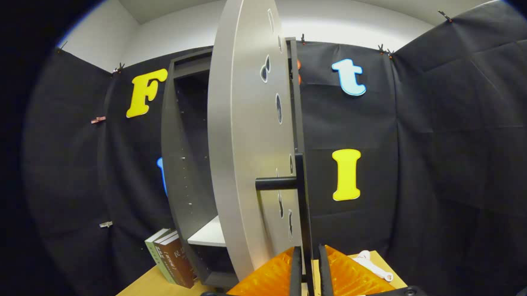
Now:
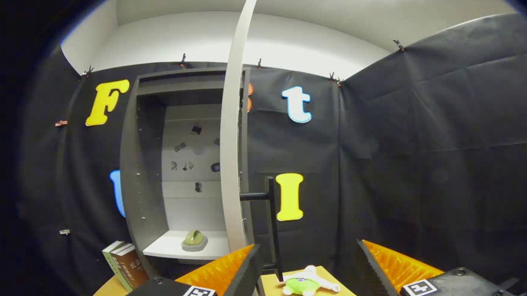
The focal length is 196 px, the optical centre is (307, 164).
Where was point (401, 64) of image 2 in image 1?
[453, 34]
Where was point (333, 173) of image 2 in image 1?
[392, 149]
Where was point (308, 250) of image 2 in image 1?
[363, 233]
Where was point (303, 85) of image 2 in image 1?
[353, 57]
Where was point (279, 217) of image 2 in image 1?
[335, 197]
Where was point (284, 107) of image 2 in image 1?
[336, 80]
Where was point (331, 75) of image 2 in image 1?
[380, 47]
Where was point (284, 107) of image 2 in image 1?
[335, 80]
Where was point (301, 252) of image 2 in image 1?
[356, 235]
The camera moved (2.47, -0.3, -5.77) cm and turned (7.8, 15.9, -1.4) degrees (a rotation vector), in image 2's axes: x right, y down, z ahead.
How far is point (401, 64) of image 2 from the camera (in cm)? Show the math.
Match in image 1: (453, 34)
Lens distortion: too large to triangulate
Estimated depth ≈ 82.0 cm
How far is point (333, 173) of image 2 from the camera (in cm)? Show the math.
Match in image 1: (392, 149)
Lens distortion: too large to triangulate
Estimated depth ≈ 128.8 cm
